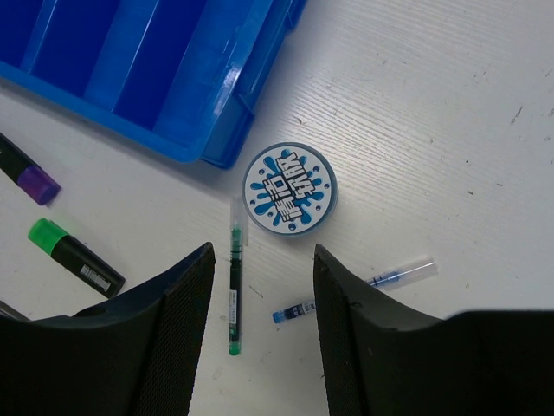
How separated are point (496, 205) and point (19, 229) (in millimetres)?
450

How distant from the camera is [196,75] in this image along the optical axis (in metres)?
0.306

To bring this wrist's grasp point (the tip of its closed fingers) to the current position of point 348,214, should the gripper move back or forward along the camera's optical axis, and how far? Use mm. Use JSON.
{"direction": "forward", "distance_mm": 137}

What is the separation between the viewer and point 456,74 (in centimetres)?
26.9

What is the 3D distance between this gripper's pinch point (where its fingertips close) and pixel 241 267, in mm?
158

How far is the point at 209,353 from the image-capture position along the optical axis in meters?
0.311

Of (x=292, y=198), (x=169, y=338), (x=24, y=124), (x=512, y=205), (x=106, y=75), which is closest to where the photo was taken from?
(x=169, y=338)

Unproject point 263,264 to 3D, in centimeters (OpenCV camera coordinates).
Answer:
(-1.2, 4.6, 30.1)

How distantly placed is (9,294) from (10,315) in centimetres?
2.2

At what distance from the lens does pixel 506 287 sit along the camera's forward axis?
0.264 metres

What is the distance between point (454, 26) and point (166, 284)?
29.8cm

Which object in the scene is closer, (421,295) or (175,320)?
(175,320)

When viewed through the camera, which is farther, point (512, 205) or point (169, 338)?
point (512, 205)

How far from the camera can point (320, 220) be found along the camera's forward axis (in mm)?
222

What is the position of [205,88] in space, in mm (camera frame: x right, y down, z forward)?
(-65, -112, 305)

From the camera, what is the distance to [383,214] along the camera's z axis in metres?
0.281

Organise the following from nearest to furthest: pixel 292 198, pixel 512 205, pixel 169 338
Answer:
pixel 169 338
pixel 292 198
pixel 512 205

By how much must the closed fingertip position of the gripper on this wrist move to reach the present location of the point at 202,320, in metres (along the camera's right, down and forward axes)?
(-0.021, 0.022, -0.026)

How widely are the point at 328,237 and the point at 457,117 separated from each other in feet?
0.465

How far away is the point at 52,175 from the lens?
0.341 metres

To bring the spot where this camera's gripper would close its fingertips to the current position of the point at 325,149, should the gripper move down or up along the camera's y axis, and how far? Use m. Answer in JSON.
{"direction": "up", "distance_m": 0.071}

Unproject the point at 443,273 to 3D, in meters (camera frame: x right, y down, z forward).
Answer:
(0.135, 0.049, 0.273)

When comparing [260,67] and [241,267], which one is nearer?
[260,67]

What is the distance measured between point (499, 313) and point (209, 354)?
0.314 metres

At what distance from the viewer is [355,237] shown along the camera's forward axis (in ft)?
0.937

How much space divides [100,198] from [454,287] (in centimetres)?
33.0

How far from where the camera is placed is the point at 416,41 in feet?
0.901
